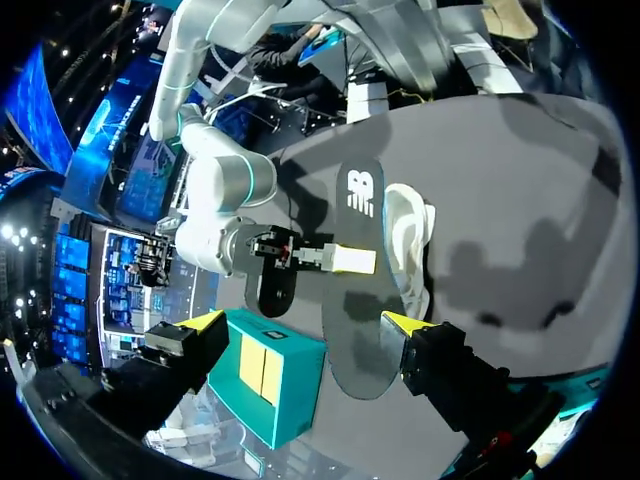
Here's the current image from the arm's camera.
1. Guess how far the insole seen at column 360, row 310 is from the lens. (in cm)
approx. 19.3 cm
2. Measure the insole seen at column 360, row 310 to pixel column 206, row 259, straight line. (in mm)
approx. 235 mm
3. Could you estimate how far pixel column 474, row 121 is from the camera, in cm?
approx. 31.4 cm
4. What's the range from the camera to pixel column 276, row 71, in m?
approx. 1.126 m
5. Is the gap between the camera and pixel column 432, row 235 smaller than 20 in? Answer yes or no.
yes
